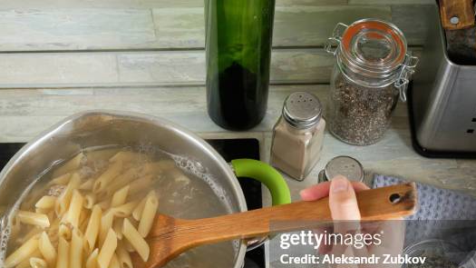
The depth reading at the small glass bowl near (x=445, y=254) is 36 inches.
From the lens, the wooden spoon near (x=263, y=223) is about 32 inches away.
